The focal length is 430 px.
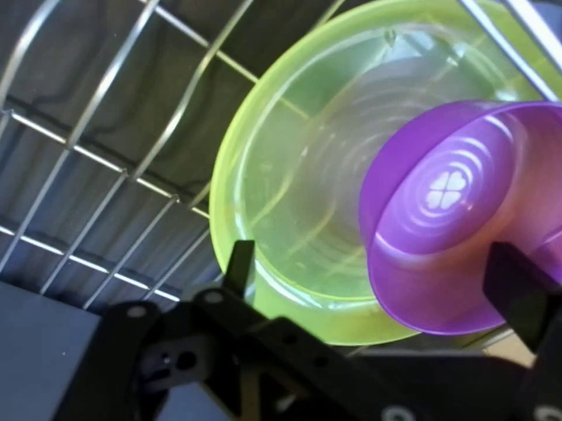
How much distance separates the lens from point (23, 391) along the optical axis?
0.244m

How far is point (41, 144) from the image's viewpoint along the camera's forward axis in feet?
0.776

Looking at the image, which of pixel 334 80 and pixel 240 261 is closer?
pixel 240 261

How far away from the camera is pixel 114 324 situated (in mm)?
103

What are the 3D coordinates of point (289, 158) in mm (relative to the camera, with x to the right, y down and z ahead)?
(4, -26, 214)

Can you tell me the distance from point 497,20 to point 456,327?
0.140 metres

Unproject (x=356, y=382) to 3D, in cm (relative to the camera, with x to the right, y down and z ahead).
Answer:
(1.3, 3.0, 7.6)

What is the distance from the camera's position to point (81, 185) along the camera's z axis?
0.827 ft

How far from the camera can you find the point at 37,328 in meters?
0.273

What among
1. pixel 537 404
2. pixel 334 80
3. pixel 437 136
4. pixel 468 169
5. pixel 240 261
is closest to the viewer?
pixel 537 404

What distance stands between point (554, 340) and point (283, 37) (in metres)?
0.164

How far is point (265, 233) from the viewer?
0.721 feet

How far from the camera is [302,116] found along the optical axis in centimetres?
20.6

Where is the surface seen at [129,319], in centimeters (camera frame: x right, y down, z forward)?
(-3.6, 2.6, 10.4)

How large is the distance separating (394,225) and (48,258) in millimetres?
217

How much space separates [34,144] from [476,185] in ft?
0.793

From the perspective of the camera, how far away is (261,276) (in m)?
0.223

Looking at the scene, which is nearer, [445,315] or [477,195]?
[445,315]

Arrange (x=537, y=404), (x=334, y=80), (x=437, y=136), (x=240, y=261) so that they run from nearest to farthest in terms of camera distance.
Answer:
1. (x=537, y=404)
2. (x=240, y=261)
3. (x=437, y=136)
4. (x=334, y=80)

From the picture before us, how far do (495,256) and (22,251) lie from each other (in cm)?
26.9

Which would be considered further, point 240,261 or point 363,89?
point 363,89

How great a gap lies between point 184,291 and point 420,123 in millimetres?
199

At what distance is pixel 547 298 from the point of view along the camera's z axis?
123mm
